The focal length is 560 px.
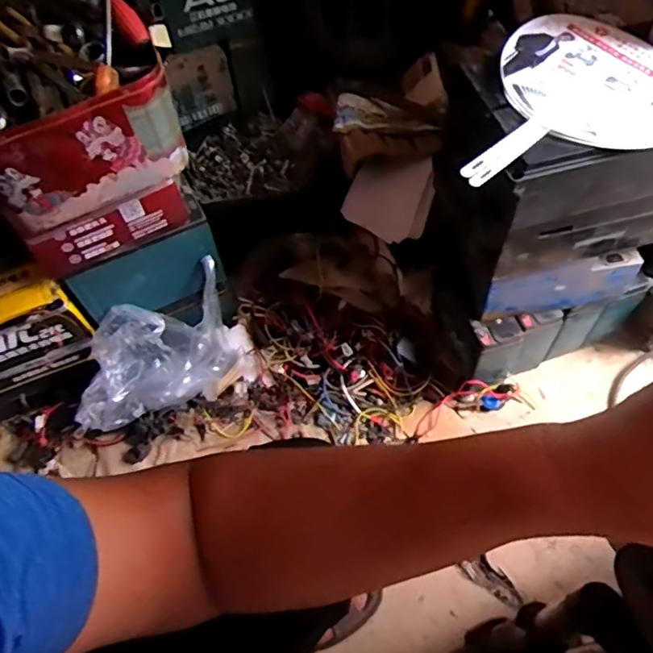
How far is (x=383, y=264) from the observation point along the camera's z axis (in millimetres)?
1001

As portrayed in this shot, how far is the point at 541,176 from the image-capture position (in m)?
0.607

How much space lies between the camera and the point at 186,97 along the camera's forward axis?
101.7 cm

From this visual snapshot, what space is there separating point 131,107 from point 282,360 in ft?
1.726

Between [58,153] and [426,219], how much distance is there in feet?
1.839

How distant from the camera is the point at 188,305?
93.7 cm

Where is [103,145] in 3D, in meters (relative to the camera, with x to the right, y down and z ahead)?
(-0.241, -0.195, 0.602)

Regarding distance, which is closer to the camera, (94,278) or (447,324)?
(94,278)

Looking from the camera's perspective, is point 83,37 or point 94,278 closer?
point 83,37

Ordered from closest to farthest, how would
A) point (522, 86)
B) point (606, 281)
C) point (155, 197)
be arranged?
point (522, 86) → point (155, 197) → point (606, 281)

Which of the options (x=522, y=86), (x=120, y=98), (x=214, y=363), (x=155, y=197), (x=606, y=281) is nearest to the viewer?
(x=120, y=98)

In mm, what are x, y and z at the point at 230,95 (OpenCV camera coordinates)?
(-182, -435, 1050)

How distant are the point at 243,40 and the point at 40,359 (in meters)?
0.651

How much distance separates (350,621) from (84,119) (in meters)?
0.731

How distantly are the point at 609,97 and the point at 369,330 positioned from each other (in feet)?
1.669

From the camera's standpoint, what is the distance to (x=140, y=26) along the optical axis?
2.059ft

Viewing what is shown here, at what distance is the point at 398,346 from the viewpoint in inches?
37.30

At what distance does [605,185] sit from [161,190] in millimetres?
546

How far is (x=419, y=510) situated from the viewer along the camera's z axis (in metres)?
0.272

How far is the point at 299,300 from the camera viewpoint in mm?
1013

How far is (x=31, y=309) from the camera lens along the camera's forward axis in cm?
79.1

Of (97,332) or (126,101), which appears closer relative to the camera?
(126,101)

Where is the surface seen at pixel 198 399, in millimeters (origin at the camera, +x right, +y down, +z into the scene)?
(-224, 128, 977)
